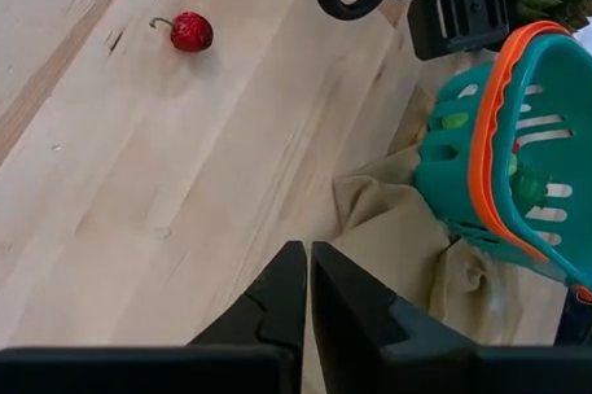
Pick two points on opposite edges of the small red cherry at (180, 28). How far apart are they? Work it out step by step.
Physical span ≈ 2.0 cm
Endpoints: (178, 14), (185, 51)
Span in the image = √((185 − 178)² + (51 − 14)²) = 38 px
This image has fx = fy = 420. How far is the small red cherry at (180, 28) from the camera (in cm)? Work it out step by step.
Distance = focal length × physical span ÷ span in the image = 420 × 2.0 ÷ 38 = 22.1 cm
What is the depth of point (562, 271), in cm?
30.8
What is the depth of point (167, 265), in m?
0.240
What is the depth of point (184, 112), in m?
0.243
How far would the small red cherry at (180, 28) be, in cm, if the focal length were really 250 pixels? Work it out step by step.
Distance = focal length × physical span ÷ span in the image = 250 × 2.0 ÷ 38 = 13.2 cm
